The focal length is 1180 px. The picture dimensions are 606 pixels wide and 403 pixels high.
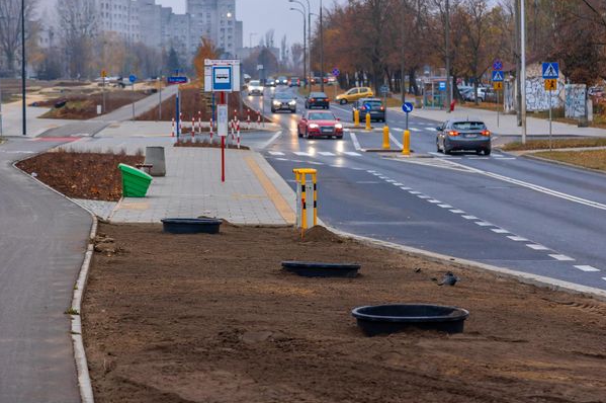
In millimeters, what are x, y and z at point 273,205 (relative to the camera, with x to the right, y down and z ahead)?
(-572, 69, 23016)

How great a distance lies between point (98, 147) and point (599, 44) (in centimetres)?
2026

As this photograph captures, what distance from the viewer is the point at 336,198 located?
85.7ft

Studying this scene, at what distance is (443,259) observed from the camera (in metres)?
15.4

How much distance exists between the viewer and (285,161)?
131 feet

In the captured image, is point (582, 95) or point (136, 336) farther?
point (582, 95)

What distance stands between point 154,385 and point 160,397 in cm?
32

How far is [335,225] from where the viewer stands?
2061cm

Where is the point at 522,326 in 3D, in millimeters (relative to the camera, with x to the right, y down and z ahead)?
(1882, 1071, 10113)

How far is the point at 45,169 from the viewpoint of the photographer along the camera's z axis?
30.6m

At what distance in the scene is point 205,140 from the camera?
51386 mm

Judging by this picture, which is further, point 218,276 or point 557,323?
point 218,276

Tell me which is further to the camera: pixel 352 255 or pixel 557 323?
pixel 352 255

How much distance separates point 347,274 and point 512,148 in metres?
34.1

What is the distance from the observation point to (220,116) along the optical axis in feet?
92.5

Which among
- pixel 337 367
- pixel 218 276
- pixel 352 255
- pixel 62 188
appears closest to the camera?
pixel 337 367

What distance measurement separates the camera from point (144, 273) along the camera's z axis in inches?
520

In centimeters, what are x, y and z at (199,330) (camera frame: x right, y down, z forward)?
(-83, 104, 952)

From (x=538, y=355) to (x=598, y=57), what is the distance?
41.4 m

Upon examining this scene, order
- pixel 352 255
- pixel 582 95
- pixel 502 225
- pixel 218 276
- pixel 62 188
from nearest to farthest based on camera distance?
1. pixel 218 276
2. pixel 352 255
3. pixel 502 225
4. pixel 62 188
5. pixel 582 95

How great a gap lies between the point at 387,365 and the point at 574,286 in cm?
544

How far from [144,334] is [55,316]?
1147mm

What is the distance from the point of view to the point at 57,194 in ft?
77.5
